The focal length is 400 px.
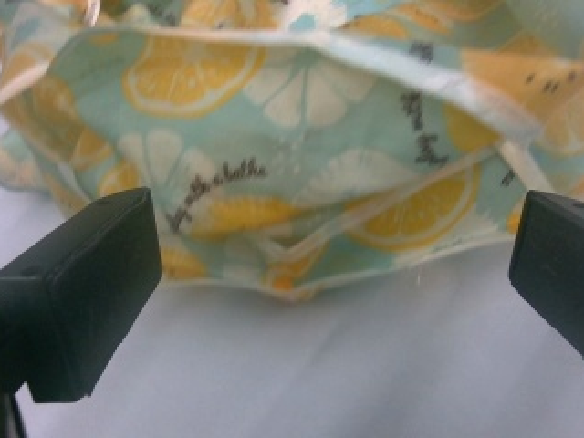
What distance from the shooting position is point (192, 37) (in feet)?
0.411

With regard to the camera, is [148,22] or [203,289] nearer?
[203,289]

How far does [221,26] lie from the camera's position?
8.20 inches

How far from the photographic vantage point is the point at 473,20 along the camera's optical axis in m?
0.171

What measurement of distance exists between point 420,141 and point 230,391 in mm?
107

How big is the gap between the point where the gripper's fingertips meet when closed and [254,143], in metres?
0.036

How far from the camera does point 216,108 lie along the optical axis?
0.122 meters

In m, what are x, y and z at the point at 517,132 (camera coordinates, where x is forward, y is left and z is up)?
(0.096, -0.056, 0.022)

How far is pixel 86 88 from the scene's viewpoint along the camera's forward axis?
0.134m

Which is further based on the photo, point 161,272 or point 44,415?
point 44,415

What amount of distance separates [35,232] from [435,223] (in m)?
0.184

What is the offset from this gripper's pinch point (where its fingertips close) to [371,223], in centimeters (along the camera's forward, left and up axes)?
(2.8, -1.4, 0.0)

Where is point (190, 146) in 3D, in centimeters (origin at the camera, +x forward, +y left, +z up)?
(12.3, 3.1, 2.2)

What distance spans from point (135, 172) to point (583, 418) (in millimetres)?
158

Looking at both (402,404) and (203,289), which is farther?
(203,289)

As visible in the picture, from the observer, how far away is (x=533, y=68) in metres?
0.089

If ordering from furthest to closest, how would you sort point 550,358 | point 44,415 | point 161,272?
point 44,415 → point 550,358 → point 161,272

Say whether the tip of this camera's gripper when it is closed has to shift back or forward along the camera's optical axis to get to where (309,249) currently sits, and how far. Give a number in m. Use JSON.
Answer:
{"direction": "forward", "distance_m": 0.022}

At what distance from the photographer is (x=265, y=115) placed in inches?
4.63

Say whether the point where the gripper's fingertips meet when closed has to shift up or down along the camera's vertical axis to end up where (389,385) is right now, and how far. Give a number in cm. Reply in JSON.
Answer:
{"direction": "down", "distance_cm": 5.4}

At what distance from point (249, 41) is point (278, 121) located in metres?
0.026

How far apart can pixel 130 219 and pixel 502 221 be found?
12.3 cm

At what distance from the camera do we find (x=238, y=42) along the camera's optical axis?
0.391 ft

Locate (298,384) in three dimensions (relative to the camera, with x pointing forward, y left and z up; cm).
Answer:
(13.8, -0.2, -5.8)

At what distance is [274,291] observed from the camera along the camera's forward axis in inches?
5.51

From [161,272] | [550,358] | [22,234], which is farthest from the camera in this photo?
[22,234]

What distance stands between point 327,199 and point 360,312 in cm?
4.7
